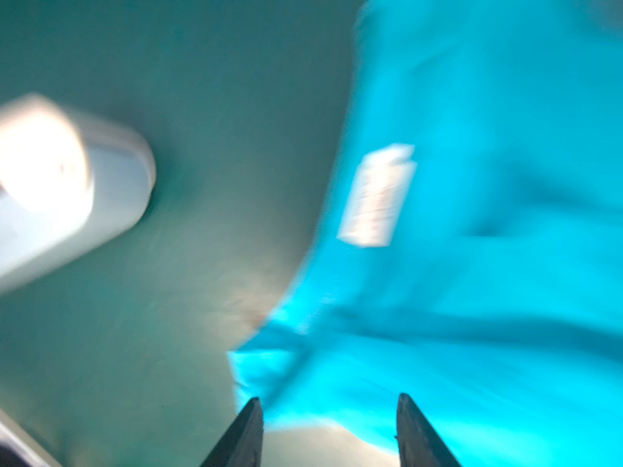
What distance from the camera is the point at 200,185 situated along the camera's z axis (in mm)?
157

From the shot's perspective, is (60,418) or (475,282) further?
(60,418)

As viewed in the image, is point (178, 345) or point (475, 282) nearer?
point (475, 282)

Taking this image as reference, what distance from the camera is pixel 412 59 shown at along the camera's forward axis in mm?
128

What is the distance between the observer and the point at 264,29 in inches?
5.66

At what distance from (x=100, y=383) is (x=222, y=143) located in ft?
0.551

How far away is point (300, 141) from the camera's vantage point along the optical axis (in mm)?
144

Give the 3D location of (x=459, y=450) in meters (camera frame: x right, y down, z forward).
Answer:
(0.083, 0.114, 0.137)

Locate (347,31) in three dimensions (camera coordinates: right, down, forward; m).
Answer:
(0.019, -0.096, 0.135)

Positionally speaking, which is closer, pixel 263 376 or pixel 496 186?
pixel 496 186

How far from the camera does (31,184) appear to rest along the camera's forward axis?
0.421ft

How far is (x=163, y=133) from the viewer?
0.159 m

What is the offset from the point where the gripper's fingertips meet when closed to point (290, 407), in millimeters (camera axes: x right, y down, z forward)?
(-18, 43, 62)

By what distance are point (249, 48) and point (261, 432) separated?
0.167 metres

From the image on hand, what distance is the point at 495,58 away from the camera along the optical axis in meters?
0.119

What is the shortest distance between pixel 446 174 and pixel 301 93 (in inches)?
3.37

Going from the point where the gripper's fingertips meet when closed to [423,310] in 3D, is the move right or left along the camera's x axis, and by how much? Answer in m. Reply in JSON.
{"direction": "right", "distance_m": 0.054}

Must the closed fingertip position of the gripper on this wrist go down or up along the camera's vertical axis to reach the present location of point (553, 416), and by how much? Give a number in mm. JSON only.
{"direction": "down", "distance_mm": 36}

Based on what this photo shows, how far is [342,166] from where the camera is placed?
0.140 meters

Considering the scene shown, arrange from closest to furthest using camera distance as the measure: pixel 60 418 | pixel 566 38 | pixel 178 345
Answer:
pixel 566 38 < pixel 178 345 < pixel 60 418

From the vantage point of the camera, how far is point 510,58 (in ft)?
0.387

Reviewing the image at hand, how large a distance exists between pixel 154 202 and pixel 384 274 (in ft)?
0.456

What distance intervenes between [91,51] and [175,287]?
135 millimetres

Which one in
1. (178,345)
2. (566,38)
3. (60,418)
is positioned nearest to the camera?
(566,38)

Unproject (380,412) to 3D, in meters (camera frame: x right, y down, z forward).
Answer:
(0.040, 0.096, 0.144)

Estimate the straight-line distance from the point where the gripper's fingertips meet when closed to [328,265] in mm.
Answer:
65

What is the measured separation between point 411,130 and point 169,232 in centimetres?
14.6
